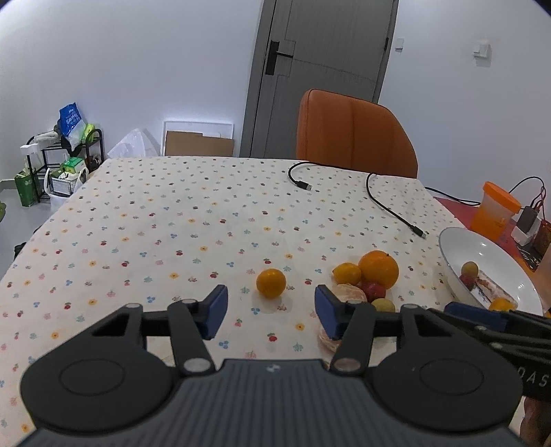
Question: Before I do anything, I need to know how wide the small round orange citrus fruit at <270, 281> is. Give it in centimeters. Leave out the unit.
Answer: 2.6

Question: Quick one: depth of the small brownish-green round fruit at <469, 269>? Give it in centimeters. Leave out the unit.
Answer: 26.0

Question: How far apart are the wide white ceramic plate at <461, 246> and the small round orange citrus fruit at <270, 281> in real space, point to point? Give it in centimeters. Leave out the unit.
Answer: 30.1

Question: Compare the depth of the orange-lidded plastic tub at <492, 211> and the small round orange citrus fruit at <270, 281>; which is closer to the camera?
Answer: small round orange citrus fruit

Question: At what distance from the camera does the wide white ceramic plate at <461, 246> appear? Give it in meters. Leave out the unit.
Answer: 0.307

